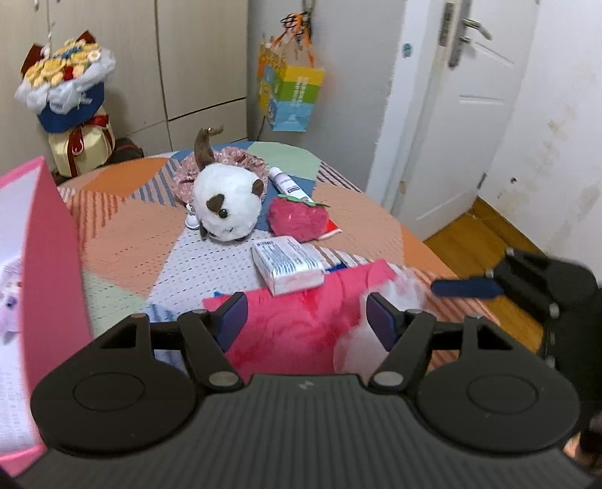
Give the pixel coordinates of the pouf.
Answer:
(399, 290)

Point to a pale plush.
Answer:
(9, 301)

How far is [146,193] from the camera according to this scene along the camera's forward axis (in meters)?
0.340

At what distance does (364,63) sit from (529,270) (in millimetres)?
604

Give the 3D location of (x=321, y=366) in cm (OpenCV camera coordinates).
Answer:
(1.3, 9.5, 18.2)

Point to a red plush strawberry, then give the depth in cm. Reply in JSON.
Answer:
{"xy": [297, 220], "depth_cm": 27.8}

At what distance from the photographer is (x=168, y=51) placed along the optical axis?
708 millimetres

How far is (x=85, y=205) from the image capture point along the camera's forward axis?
0.311m

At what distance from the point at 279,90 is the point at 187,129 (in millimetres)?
475

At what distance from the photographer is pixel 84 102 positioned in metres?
0.447

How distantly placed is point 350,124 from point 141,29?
72.6 cm

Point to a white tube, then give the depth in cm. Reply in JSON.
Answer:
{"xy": [286, 182], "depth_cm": 35.5}

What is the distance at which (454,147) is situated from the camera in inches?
33.05

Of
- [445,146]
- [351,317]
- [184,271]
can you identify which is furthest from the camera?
[445,146]

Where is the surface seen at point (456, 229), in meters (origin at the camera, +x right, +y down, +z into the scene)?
(0.816, -0.016, 1.347)

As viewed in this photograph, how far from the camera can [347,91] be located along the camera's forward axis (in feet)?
2.158

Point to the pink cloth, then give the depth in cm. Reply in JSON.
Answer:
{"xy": [297, 324], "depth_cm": 20.5}

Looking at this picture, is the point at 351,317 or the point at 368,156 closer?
the point at 351,317

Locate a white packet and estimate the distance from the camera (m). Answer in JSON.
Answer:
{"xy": [288, 263], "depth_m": 0.213}

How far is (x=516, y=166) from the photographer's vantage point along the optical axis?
1.133 m

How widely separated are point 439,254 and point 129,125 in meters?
1.381

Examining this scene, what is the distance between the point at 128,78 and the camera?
2.202 feet

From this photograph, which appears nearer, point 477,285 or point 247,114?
point 477,285
